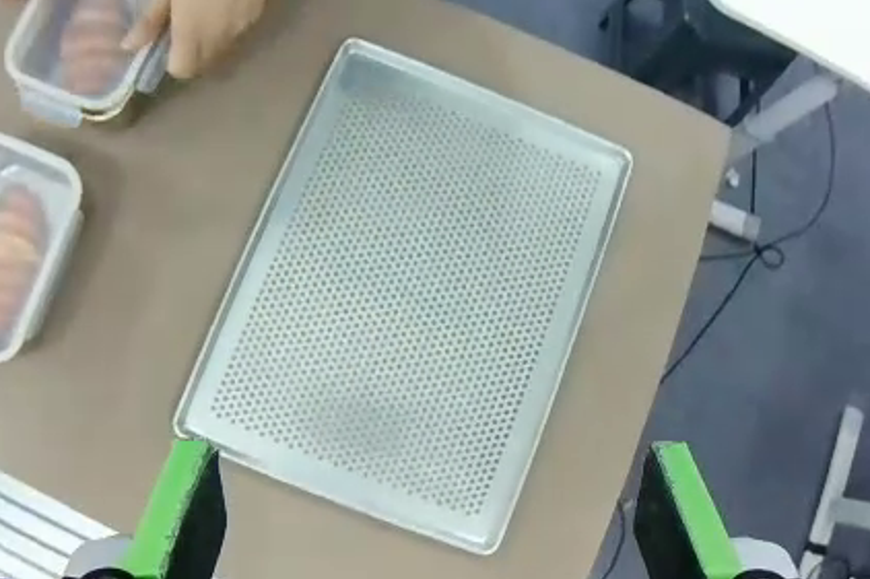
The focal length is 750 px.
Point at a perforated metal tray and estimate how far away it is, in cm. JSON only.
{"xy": [423, 291], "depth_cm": 67.4}
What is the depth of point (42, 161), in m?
0.606
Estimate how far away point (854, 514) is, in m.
1.444
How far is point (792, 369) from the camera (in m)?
1.643
